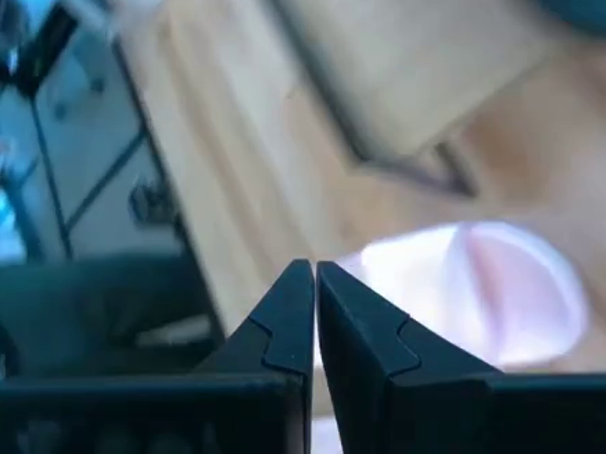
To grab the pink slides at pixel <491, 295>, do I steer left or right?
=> right
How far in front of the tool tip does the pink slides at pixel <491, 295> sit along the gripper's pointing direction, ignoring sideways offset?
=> 156 mm
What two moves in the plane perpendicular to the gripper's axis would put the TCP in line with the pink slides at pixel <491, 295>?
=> right 125 mm; down 103 mm
